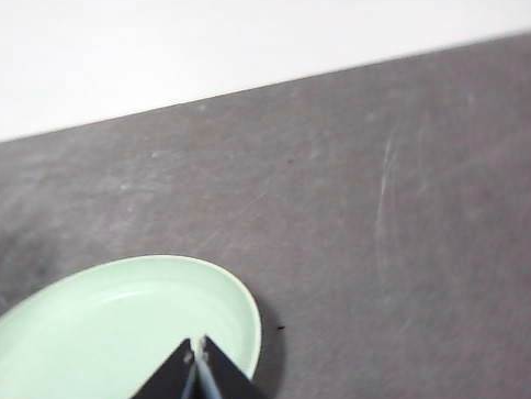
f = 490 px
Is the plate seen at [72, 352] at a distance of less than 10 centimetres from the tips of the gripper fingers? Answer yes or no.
No.
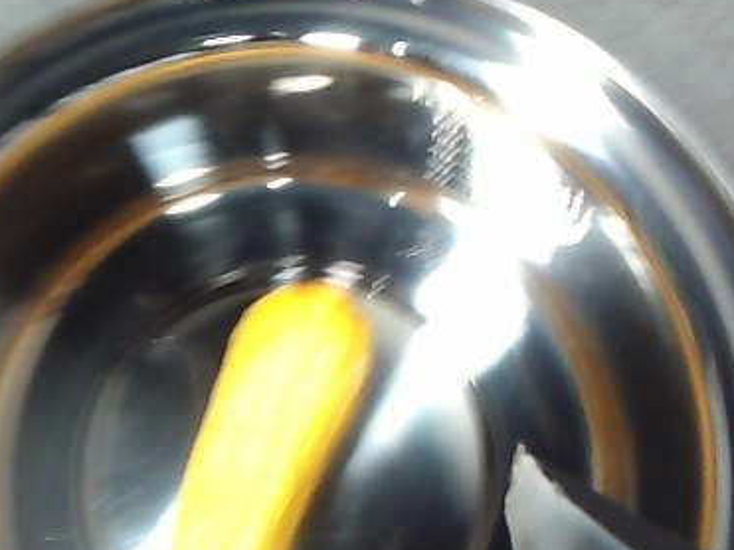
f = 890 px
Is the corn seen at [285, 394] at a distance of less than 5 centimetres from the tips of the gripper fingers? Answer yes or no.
No.
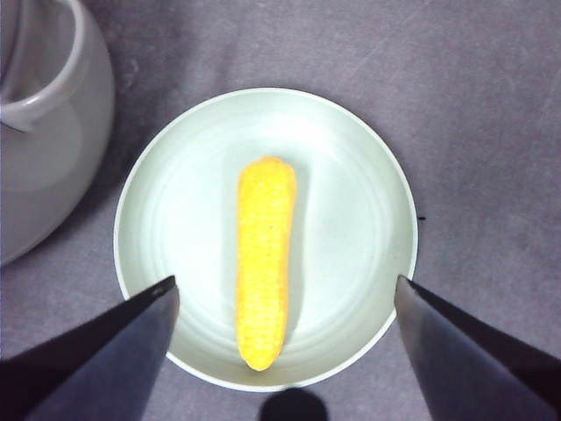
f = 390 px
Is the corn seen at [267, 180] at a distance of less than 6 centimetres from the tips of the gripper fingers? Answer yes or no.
No.
